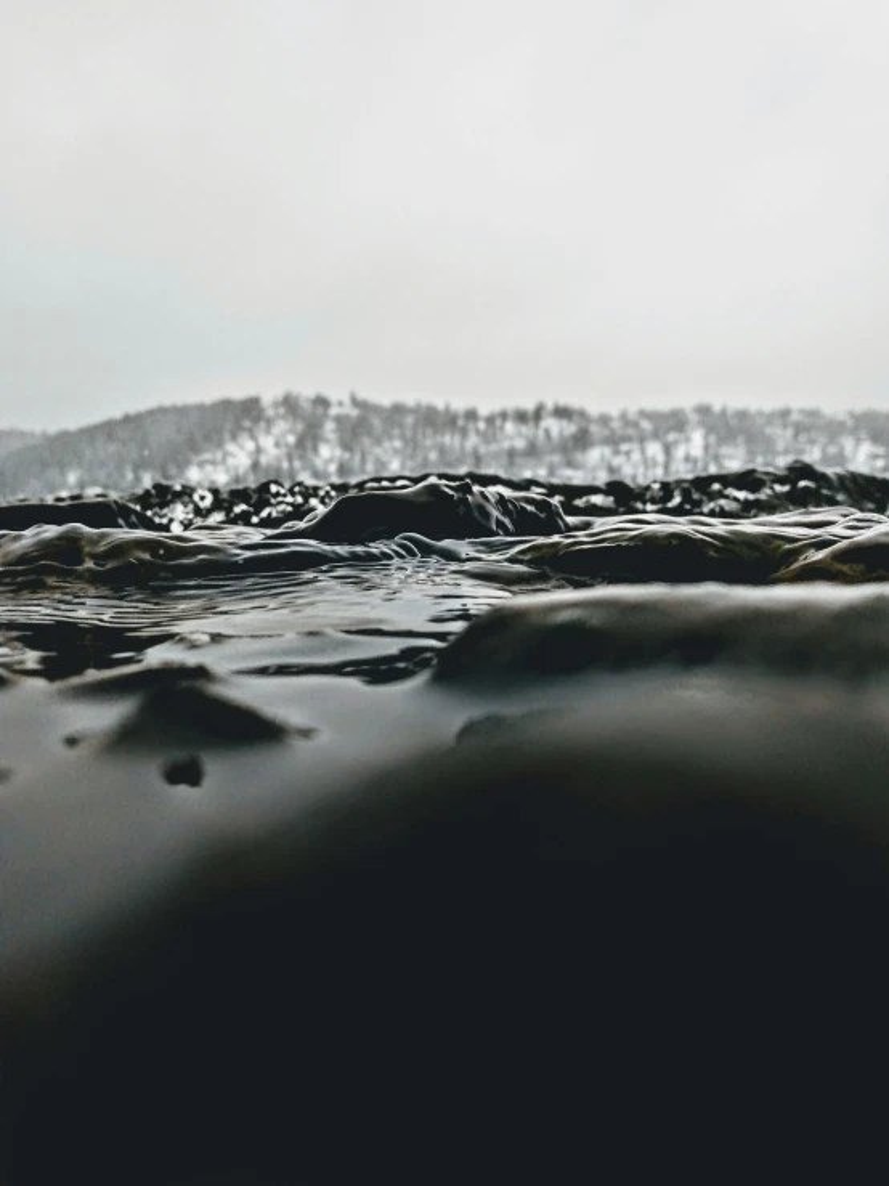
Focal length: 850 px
longest dimension the rock in water at pixel [435, 514]
A) 39 inches
B) 68 inches
C) 13 inches
D) 22 inches
Answer:
C
Depth to the rock in water at pixel [435, 514], please.
A) 82 inches
B) 17 inches
C) 179 inches
D) 38 inches
Answer:
D
